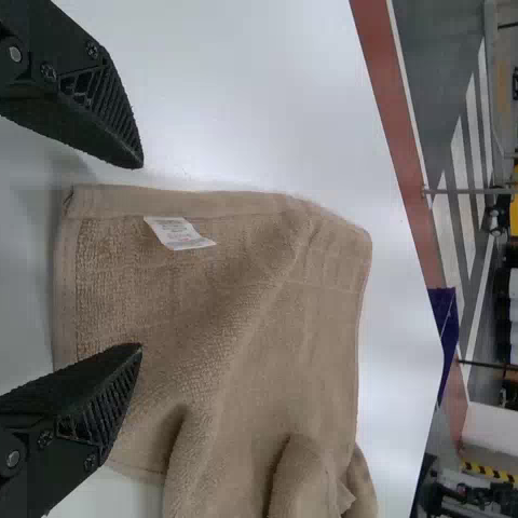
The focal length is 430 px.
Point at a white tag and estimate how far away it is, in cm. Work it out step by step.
Pixel: (180, 232)
Edges: (179, 251), (180, 217)
Span in the image = sqrt((180 - 179)^2 + (251 - 217)^2) = 34 px
Actual span: about 1.9 cm
Distance = focal length * actual span / span in the image = 430 * 1.9 / 34 = 24.0 cm
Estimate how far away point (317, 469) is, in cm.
30.9
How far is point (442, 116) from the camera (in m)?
4.063
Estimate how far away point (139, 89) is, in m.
0.205
